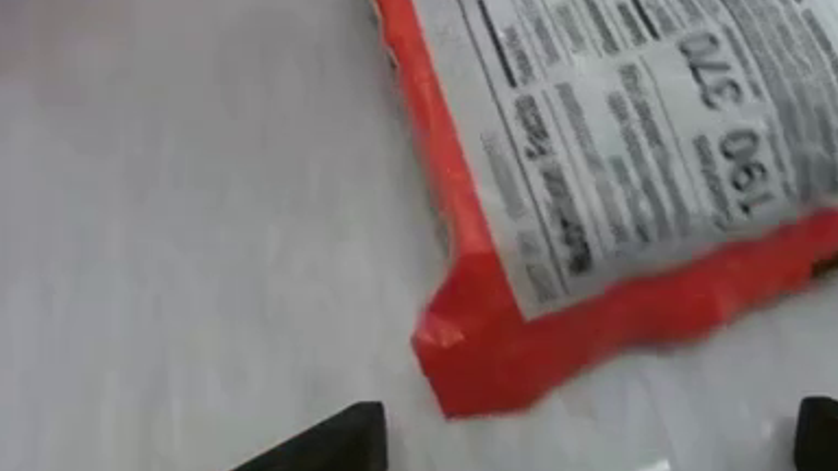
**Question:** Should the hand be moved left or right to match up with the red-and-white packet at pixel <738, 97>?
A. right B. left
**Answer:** A

